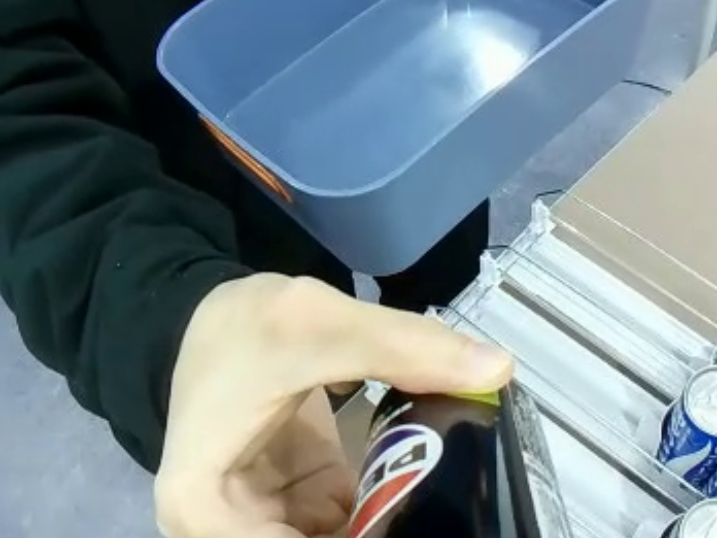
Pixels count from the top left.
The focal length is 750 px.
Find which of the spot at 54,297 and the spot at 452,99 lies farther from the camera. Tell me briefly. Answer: The spot at 452,99, by depth.
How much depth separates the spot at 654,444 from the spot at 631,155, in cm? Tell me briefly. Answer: 16.1 centimeters more distance.
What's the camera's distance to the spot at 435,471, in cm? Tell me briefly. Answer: 13.8 centimeters from the camera.
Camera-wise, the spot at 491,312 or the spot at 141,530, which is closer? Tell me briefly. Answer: The spot at 491,312, I think.
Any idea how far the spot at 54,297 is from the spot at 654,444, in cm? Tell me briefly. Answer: Just about 47.1 centimeters.
